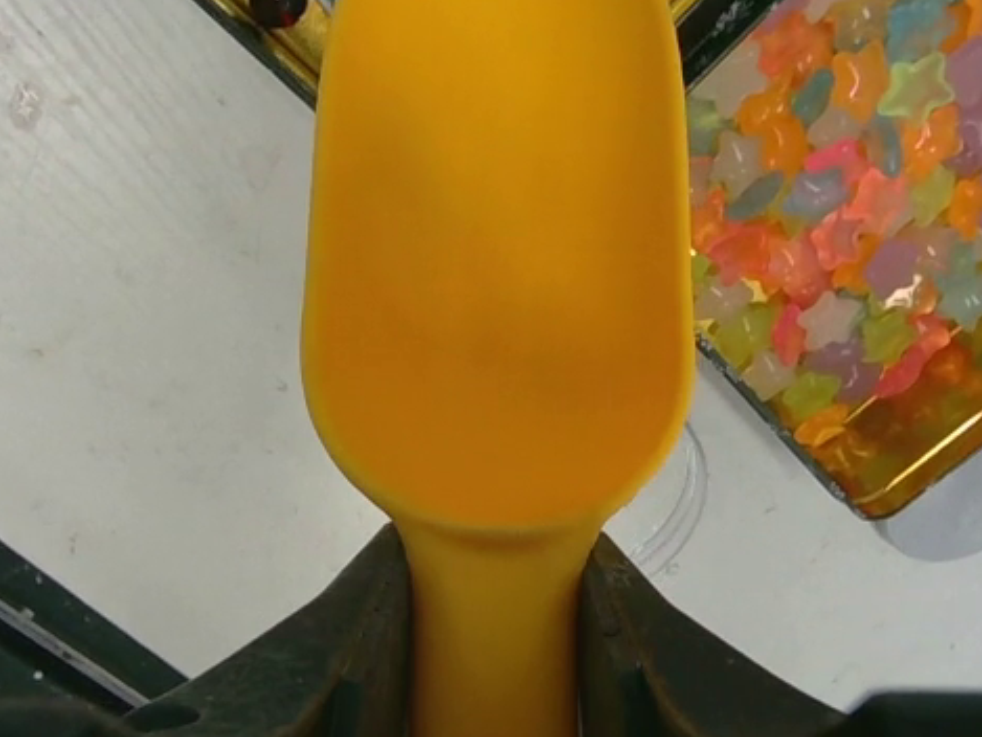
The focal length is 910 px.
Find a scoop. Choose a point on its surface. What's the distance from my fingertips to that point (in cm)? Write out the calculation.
Where the fingertips would meet: pixel (490, 531), depth ~ 14.9 cm
Scoop: pixel (499, 331), depth ~ 12.6 cm
Forward = object depth - fingertip depth = 12.6 - 14.9 = -2.3 cm
Right of the fingertips ~ 0.2 cm
Down from the fingertips ~ -3.0 cm
Straight-line distance = sqrt(forward**2 + right**2 + down**2) = sqrt((-2.3)**2 + 0.2**2 + (-3.0)**2) = 3.8 cm
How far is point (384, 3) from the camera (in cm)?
14.2
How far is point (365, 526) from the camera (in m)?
0.328
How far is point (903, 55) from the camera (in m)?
0.261
